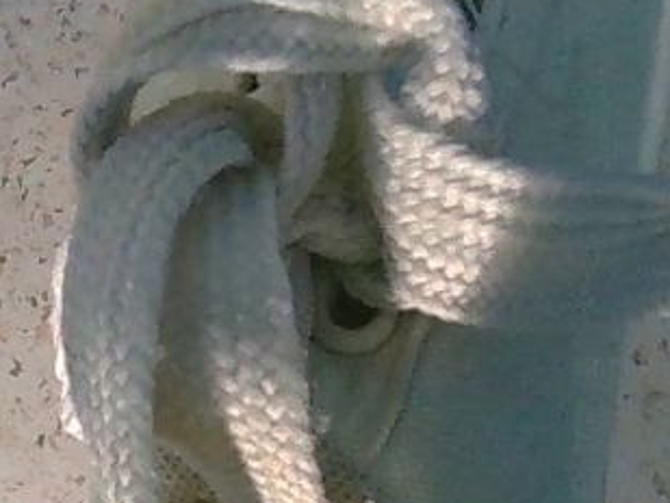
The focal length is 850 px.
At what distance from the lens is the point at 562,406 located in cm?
10.5

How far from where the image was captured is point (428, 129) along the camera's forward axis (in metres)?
0.086

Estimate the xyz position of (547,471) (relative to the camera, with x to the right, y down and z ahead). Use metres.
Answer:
(0.025, 0.026, 0.103)

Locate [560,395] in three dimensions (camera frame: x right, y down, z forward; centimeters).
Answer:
(2.6, 1.7, 10.5)

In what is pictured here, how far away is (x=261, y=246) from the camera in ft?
0.271

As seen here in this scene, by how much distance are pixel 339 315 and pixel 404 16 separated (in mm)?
32

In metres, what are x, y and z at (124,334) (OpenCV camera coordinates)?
(-0.020, 0.008, 0.077)

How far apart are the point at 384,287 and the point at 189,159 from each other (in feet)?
0.084

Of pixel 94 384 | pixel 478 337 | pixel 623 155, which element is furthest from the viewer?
pixel 623 155

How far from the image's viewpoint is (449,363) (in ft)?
0.317

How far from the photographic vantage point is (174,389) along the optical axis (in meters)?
0.084

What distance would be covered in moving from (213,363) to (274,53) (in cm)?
3.1

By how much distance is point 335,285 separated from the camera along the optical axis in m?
0.097

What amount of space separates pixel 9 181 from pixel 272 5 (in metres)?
0.126

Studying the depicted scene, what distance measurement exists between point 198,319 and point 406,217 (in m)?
0.023

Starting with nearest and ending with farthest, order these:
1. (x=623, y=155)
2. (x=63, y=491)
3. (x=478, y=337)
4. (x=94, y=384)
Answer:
(x=94, y=384) → (x=478, y=337) → (x=623, y=155) → (x=63, y=491)

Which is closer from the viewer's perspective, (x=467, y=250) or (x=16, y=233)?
(x=467, y=250)

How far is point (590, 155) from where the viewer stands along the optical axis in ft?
0.396

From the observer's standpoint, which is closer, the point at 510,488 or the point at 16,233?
the point at 510,488

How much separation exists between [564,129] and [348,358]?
46 millimetres

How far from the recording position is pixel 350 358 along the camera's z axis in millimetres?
96

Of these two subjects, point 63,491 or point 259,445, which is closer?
point 259,445

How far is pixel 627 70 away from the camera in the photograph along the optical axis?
128 millimetres
